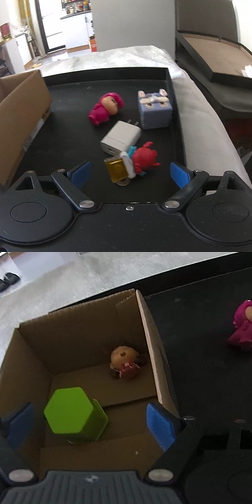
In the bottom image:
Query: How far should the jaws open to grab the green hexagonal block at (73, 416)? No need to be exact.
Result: ~44 mm
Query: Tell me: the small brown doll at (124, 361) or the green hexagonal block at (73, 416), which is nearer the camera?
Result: the green hexagonal block
